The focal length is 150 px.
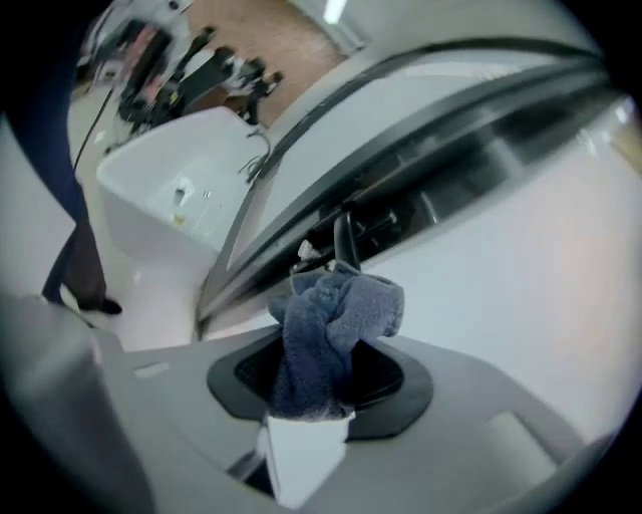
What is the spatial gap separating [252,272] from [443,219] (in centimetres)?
39.0

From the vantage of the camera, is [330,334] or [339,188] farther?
[339,188]

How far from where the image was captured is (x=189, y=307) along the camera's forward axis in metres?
0.752

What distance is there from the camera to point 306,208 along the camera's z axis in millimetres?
268

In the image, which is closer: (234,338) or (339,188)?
(234,338)

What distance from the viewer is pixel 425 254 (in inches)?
6.09

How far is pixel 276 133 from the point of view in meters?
1.932

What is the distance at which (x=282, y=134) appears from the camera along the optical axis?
6.356 feet

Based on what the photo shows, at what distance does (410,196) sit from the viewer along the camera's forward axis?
0.586 ft

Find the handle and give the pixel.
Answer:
[346,237]

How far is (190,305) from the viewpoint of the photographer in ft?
2.499

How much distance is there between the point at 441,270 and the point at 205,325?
1.093m

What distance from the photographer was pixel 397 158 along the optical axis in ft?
0.586

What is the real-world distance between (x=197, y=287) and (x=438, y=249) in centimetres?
118.6

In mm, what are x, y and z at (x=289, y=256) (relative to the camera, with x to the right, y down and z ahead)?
(-62, 9, 293)

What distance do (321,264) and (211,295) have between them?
66.7cm

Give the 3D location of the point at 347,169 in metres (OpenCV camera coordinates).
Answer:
(0.043, -0.135, 0.227)

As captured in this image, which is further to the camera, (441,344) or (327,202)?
(327,202)

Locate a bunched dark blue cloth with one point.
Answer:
(335,319)
